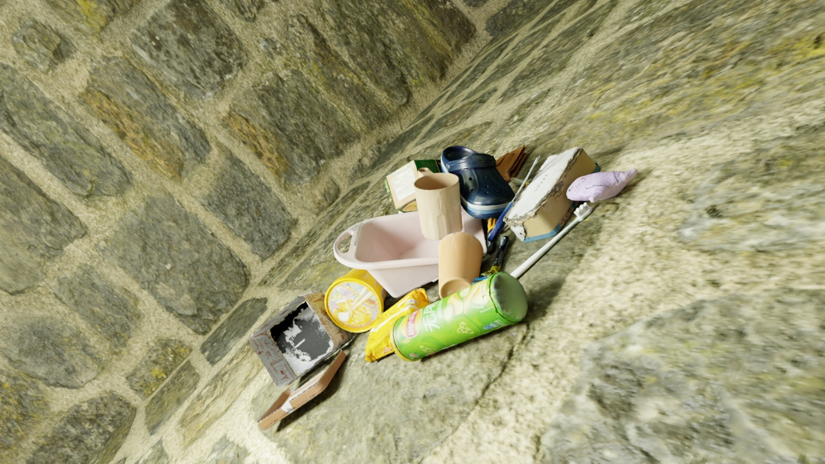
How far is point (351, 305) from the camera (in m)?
1.156
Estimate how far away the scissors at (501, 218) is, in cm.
101.4
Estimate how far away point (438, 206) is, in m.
1.079
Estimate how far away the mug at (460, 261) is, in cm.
97.2
